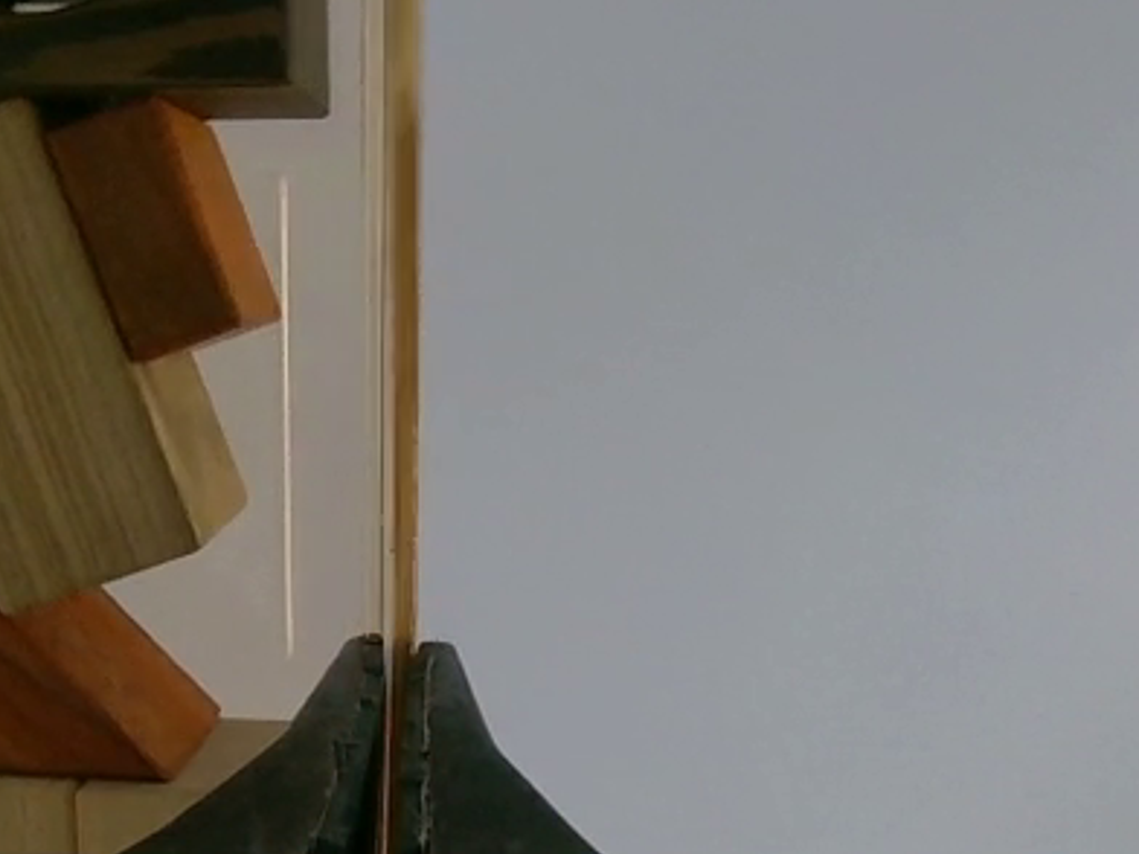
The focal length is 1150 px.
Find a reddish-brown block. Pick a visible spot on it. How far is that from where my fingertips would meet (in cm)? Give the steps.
Where the fingertips would meet: at (400, 661), depth ≈ 14.9 cm
Reddish-brown block: at (143, 169), depth ≈ 13.4 cm
Ahead = object depth − fingertip depth = 13.4 − 14.9 = -1.5 cm
Right of the fingertips ≈ -3.0 cm
Down from the fingertips ≈ -6.0 cm
Distance = √(ahead² + right² + down²) = √((-1.5)² + (-3.0)² + (-6.0)²) = 6.9 cm
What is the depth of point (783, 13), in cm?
51.5
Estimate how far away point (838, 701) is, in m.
0.66
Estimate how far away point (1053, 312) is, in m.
0.56
